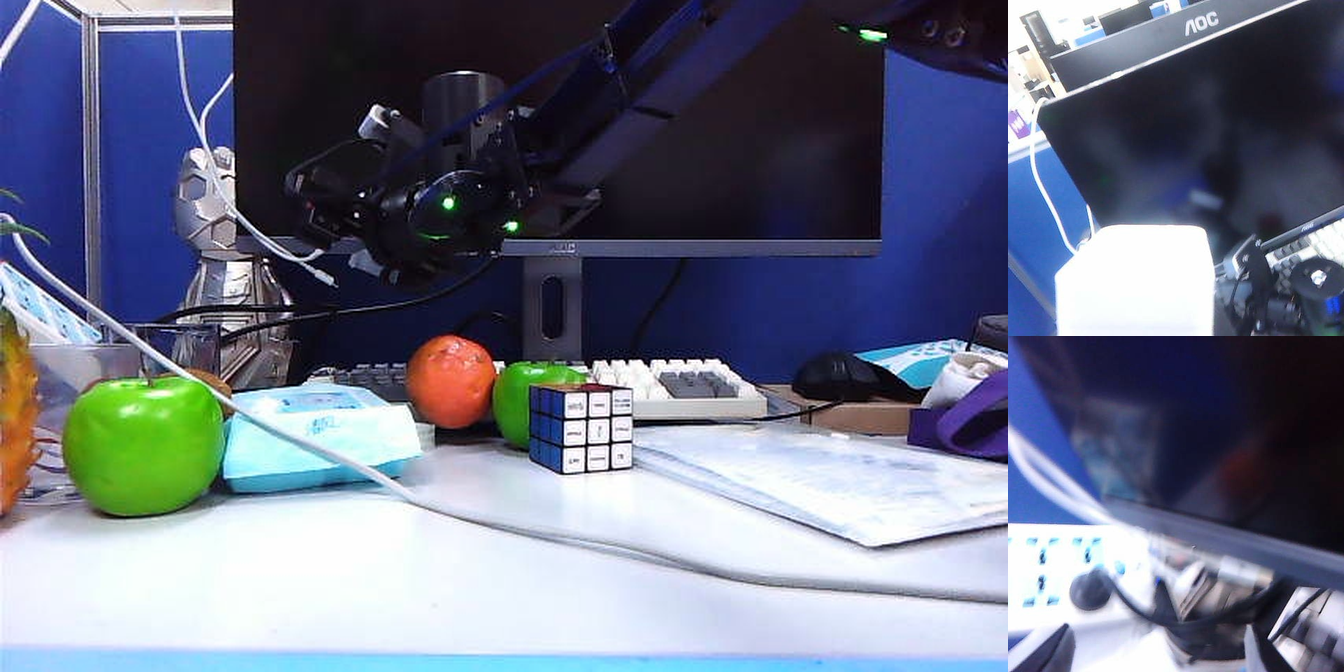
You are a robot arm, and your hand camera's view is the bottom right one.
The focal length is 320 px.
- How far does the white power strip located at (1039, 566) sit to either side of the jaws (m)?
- 0.144 m to the left or so.
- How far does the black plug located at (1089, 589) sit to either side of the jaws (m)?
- 0.090 m to the left or so.
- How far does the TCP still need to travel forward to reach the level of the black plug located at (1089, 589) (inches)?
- It's 6.0 in.
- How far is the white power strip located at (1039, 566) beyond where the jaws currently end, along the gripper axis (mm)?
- 172 mm from the fingertips.
